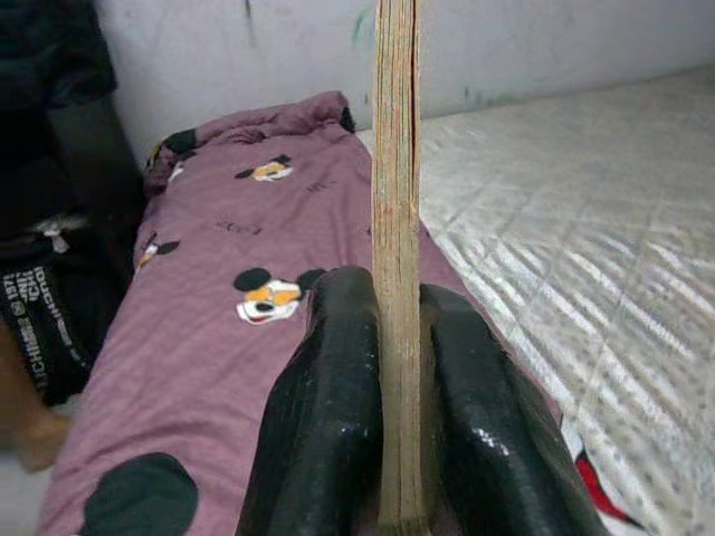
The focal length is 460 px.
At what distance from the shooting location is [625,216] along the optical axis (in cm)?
73.7

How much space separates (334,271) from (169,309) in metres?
0.603

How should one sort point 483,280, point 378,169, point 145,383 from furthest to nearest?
point 483,280
point 145,383
point 378,169

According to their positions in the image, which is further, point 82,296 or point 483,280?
point 82,296

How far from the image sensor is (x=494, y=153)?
1046mm

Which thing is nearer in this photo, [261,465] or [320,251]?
[261,465]

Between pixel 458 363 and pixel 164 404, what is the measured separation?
493 millimetres

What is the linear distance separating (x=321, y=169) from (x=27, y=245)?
63.8 centimetres

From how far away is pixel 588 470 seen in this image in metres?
0.350

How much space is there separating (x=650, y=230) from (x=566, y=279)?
198 mm

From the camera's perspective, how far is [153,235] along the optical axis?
0.864 m

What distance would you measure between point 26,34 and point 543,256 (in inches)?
36.85

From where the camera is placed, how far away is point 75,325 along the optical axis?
1019 mm

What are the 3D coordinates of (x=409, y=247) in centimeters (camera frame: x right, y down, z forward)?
(0.9, -0.4, 8.7)

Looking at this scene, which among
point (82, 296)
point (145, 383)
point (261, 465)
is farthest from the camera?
point (82, 296)

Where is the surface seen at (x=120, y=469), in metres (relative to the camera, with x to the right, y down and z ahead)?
(-0.227, 0.192, 0.427)

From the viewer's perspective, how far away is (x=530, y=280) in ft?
2.032

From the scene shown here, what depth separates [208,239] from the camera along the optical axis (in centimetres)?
79.9

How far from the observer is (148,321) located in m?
0.620

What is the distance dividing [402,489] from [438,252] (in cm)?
61.8

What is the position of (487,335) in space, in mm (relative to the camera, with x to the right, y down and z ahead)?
(21, 11, 75)

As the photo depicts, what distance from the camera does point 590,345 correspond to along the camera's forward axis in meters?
0.505

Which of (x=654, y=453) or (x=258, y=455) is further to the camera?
(x=654, y=453)
